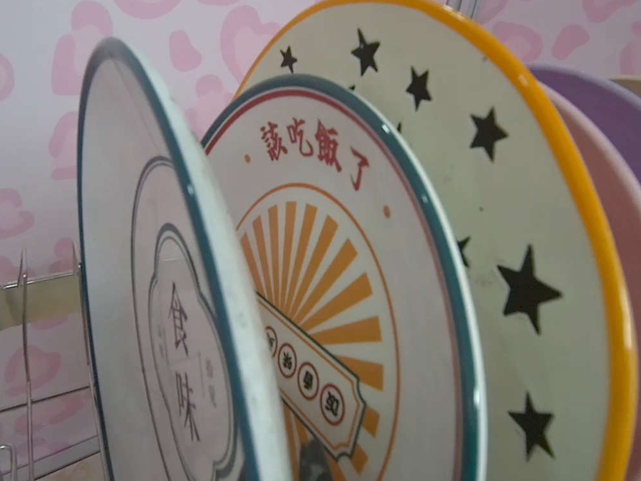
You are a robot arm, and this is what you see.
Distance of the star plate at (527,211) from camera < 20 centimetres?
Yes
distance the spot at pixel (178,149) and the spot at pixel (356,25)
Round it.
approx 10 centimetres
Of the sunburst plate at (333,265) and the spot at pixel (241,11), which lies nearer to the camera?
The sunburst plate at (333,265) is nearer the lens.
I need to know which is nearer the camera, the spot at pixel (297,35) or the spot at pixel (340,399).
The spot at pixel (340,399) is closer.
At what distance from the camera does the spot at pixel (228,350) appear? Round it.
Roughly 6 centimetres from the viewpoint.
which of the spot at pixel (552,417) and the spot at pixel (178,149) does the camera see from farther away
It would be the spot at pixel (552,417).
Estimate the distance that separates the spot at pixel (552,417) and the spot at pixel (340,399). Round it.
Around 6 centimetres, point to point.
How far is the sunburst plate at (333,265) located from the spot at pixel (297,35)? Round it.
Close to 9 centimetres.
